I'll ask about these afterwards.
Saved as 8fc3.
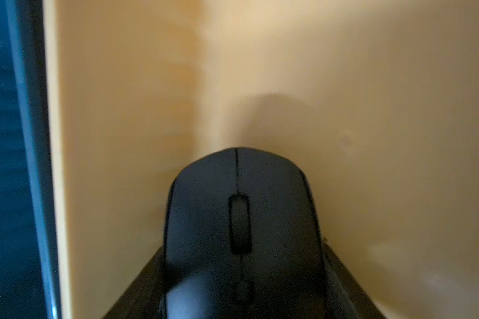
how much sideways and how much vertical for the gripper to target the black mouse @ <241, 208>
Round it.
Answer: 0.00 m left and 0.03 m up
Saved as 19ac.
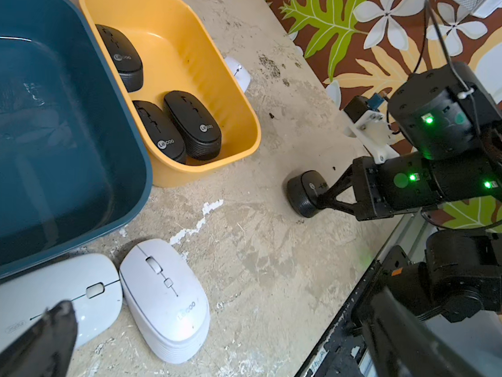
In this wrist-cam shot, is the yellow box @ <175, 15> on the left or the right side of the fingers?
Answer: left
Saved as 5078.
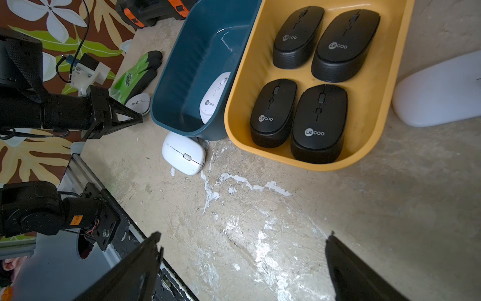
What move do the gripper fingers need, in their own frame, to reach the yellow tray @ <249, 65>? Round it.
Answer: 0.01 m right, 0.08 m up and 0.20 m forward
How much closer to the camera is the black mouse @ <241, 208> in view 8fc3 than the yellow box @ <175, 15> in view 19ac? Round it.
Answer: 0.36 m
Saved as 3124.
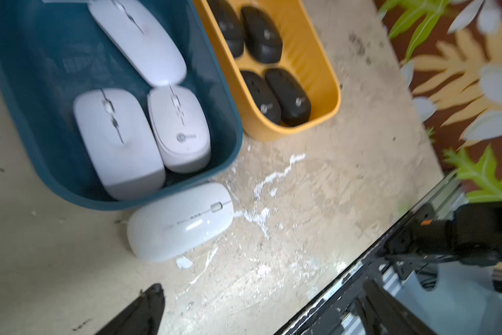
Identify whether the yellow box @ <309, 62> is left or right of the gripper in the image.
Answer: right
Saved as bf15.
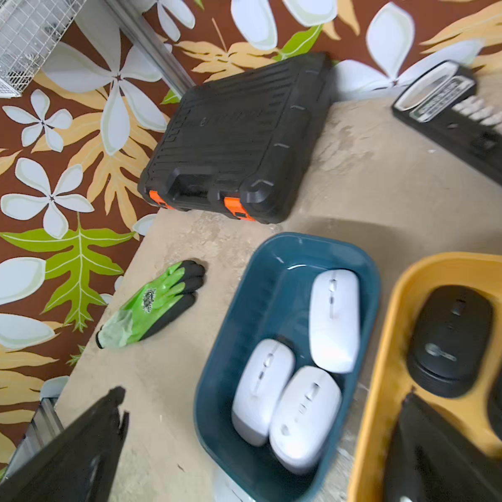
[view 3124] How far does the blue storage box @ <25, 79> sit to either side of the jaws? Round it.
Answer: 0.21 m left
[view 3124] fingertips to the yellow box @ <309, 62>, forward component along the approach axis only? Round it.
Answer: about 0.32 m
